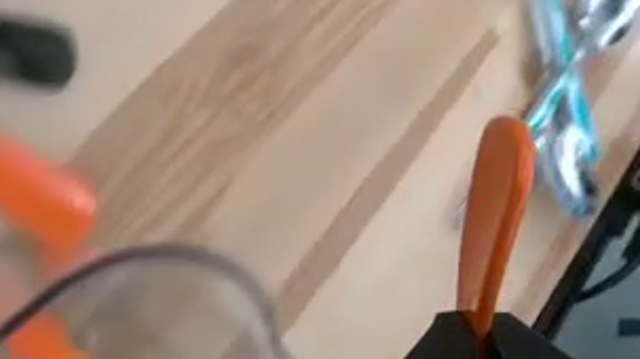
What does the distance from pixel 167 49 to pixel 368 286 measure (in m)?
0.129

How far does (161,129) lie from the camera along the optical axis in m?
0.245

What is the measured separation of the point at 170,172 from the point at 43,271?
52 millimetres

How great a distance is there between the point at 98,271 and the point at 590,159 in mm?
260

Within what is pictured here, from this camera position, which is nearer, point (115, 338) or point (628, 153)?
point (115, 338)

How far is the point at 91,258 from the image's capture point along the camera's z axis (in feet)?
0.767

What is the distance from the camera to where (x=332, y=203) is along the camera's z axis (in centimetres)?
28.7

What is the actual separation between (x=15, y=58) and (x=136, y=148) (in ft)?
0.146

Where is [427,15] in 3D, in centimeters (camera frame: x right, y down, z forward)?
(4.9, -7.3, 31.0)

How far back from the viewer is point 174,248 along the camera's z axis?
25.0 cm

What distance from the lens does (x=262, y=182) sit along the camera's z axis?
0.268 meters

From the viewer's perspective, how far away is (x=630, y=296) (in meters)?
1.910

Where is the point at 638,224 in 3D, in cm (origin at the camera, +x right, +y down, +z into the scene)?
(18.9, 2.6, 38.5)

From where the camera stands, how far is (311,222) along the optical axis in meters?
0.282

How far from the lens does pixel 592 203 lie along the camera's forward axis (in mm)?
361

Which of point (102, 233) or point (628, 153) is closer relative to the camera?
point (102, 233)

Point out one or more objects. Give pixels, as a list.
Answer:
- orange-handled spoon [495, 210]

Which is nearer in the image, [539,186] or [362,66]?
[362,66]
